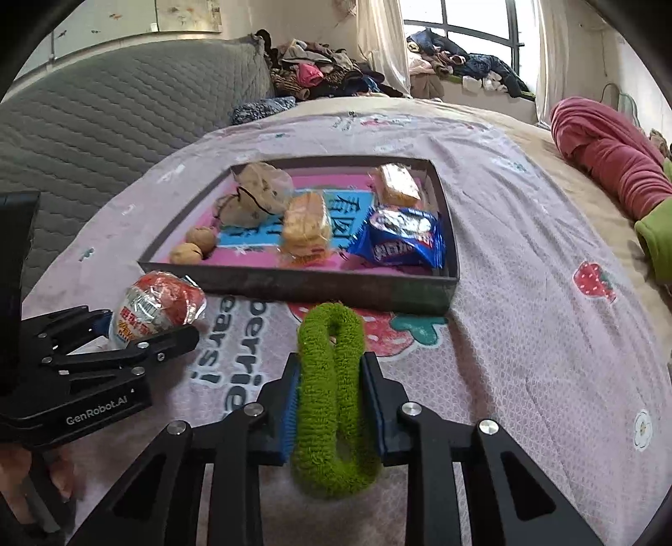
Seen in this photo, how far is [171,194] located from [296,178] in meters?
0.258

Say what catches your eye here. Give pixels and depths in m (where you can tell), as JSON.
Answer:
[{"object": "green fuzzy ring", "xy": [332, 391]}, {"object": "rolled red blanket", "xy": [605, 150]}, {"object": "snack", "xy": [154, 309], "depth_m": 0.134}]

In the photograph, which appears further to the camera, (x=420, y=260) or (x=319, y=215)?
(x=319, y=215)

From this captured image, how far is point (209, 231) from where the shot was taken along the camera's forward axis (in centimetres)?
24.4

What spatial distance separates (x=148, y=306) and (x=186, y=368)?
0.055 m

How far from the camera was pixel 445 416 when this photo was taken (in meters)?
0.120

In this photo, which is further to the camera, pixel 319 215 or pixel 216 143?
pixel 216 143

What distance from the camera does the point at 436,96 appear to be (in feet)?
5.820

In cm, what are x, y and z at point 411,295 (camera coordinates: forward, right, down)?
(16.9, 5.3, 0.1)

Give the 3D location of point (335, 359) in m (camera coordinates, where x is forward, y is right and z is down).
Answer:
(0.111, 0.001, 0.029)

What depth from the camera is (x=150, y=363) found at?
4.34 inches

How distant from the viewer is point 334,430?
3.45 inches

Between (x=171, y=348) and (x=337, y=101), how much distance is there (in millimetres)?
1387

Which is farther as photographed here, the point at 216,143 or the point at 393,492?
the point at 216,143

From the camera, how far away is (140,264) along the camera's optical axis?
0.713ft

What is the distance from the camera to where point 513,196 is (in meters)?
0.271

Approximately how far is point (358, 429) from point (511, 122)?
1.351m

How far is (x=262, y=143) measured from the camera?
0.494 metres
